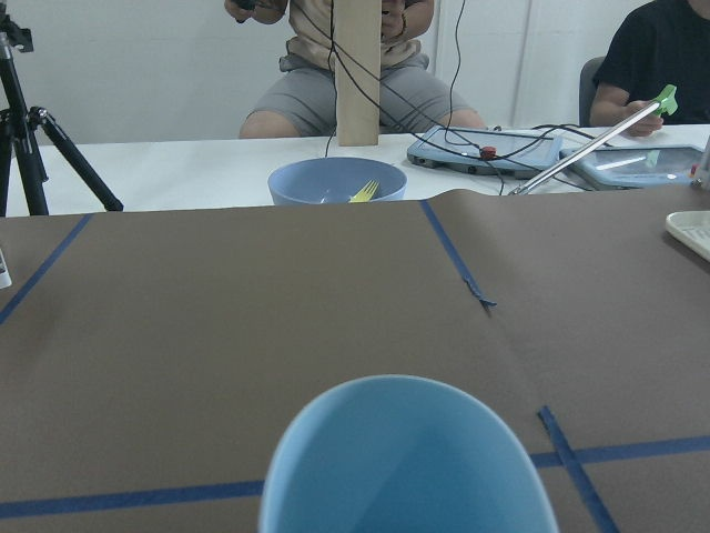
Prompt: Which has the larger depth value, pixel <548, 435> or pixel <587, 113>? Answer in JSON.
Response: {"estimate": "pixel <587, 113>"}

Prompt: Which one is less deep in the scene, pixel <598, 111> or pixel <692, 445>? Answer in JSON.
Response: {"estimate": "pixel <692, 445>"}

Prompt: In this picture, how far from the camera is pixel <164, 303> in cm? No need to be exact. Answer in JSON.
Response: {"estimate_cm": 45}

Prompt: How much distance separates the camera from pixel <615, 345> in cm? No need to be exact. Answer in JSON.
Response: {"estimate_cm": 39}

Prompt: How far away does pixel <640, 73> sit from the point where this was shot in cm? No need to be exact. Answer in JSON.
Response: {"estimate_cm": 148}

Prompt: I need the actual distance from pixel <615, 345> to pixel <164, 303>, not the on-screen one. Answer in cm. No need to be exact. Answer in JSON.
Response: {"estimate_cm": 37}

